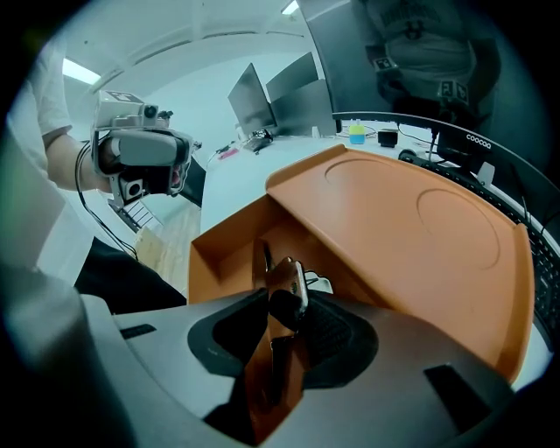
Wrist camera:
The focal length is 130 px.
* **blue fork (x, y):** Can't see any blue fork.
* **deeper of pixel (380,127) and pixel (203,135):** Pixel (203,135).
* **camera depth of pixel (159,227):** 96 inches.
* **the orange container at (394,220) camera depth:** 3 inches.
